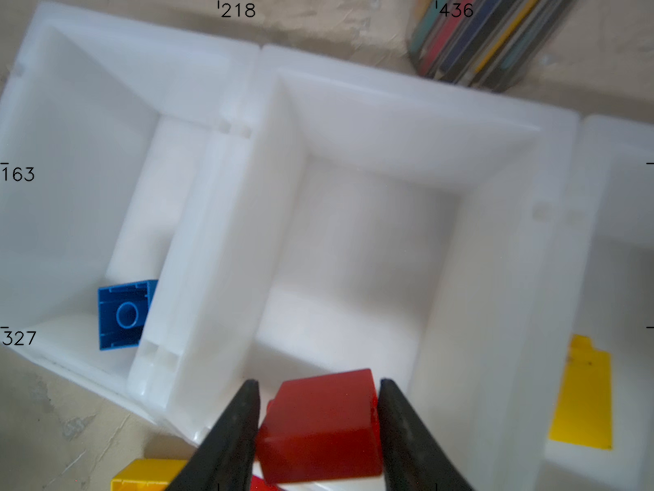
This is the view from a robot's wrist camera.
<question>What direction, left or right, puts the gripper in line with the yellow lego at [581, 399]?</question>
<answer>right</answer>
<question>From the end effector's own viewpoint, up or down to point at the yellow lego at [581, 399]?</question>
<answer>down</answer>
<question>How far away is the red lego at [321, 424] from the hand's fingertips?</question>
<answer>approximately 1.1 cm</answer>
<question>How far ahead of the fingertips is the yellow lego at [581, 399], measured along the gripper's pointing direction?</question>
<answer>approximately 1.7 cm</answer>
